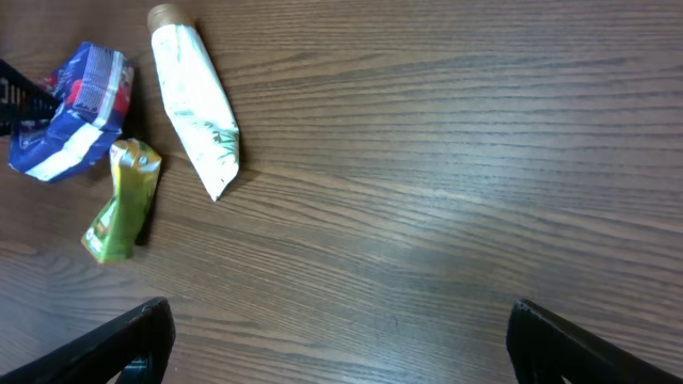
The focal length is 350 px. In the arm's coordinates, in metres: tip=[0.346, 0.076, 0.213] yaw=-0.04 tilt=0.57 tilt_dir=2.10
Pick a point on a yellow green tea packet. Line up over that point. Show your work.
Yellow green tea packet: pixel (108, 240)
Where the gripper would land: (421, 240)
Gap right in the image ≈ -0.336 m
Gap up in the image ≈ -0.010 m
Image right, in the arm's axes = (cos(yaw), sin(yaw)) = (cos(-0.04), sin(-0.04)) = (0.999, -0.040)
Image up, in the arm's axes = (-sin(yaw), cos(yaw)) = (0.040, 0.999)
Move = gap right * image right + gap up * image up = -0.336 * (0.999, -0.040) + (-0.010) * (0.040, 0.999) = (-0.336, 0.003) m
Target = tip + move = (0.346, 0.076) + (-0.336, 0.003) = (0.010, 0.079) m
Distance to move = sqrt((-0.336)^2 + 0.003^2) = 0.336 m
Lined up before the move (within 0.02 m)? 0.336 >= 0.02, so no
